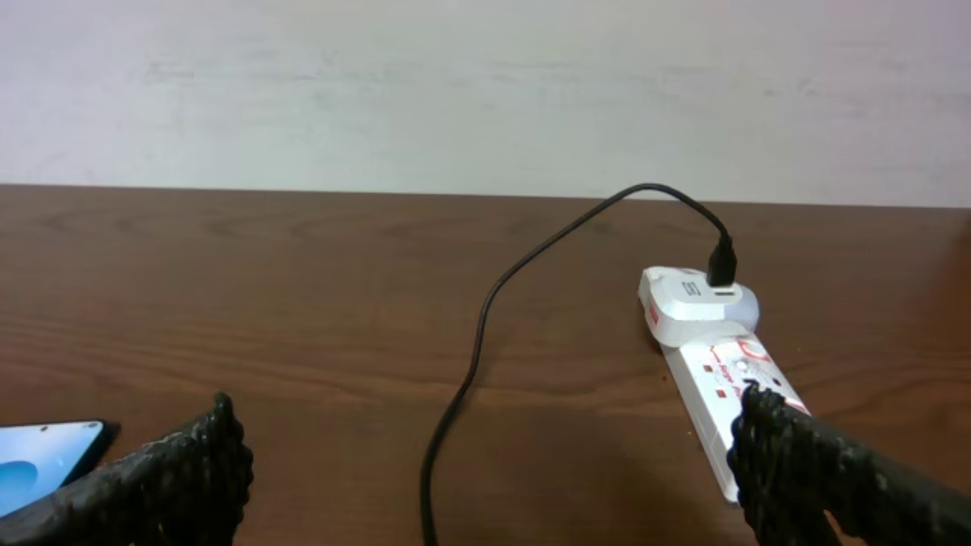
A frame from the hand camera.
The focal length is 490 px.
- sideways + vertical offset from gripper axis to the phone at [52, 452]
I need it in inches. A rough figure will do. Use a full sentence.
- The alignment correction needed for the phone at [52, 452] in the end effector's frame is 10 in to the left and 6 in down.
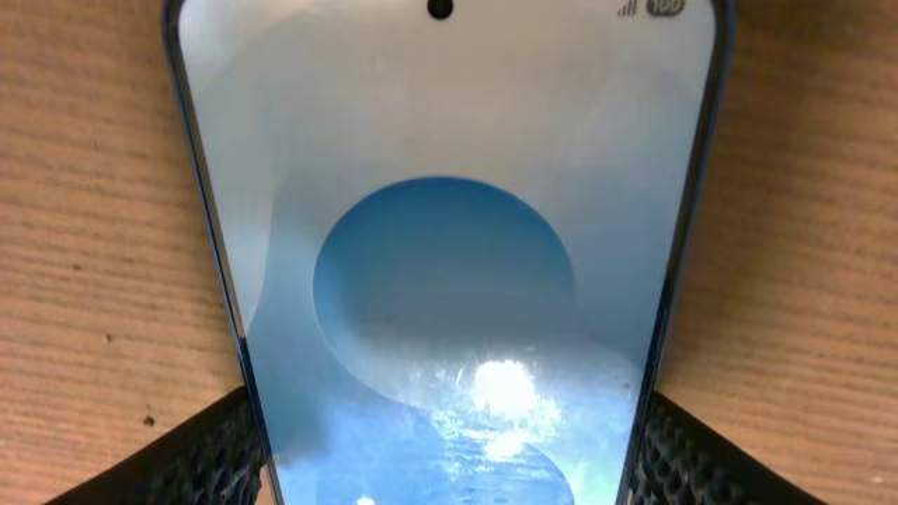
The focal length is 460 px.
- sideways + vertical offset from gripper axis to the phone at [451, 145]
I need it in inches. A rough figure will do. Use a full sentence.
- The alignment correction needed for the phone at [451, 145] in the end effector's frame is 0 in to the right and 2 in up.
